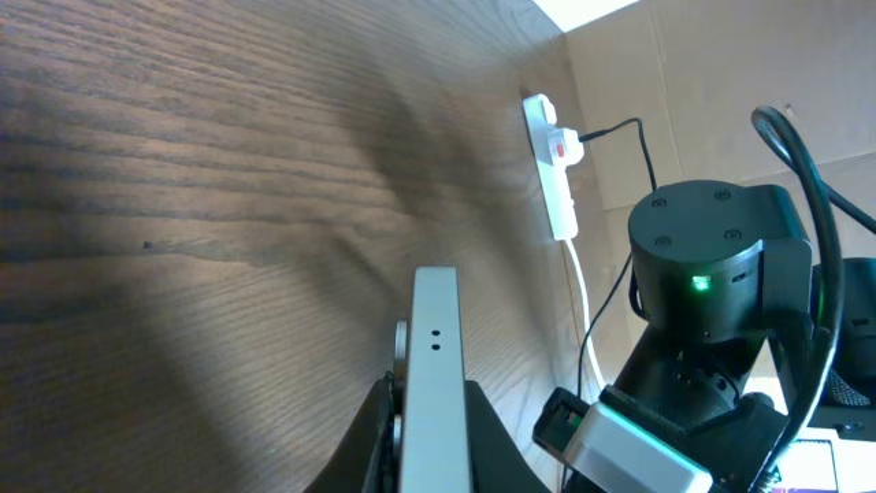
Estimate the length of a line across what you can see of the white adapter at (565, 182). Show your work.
Actual size ≈ 20.0 cm
Edges: (545, 97), (577, 230)
Size in pixels = √((577 − 545)² + (230 − 97)²) = 137 px
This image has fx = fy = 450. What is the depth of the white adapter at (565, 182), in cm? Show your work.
Distance = focal length × actual size ÷ size in pixels = 450 × 20.0 ÷ 137 = 65.7 cm
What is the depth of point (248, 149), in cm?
22.2
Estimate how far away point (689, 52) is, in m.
0.91
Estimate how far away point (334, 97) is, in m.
0.29
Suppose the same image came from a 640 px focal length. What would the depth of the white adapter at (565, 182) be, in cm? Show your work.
Distance = focal length × actual size ÷ size in pixels = 640 × 20.0 ÷ 137 = 93.4 cm
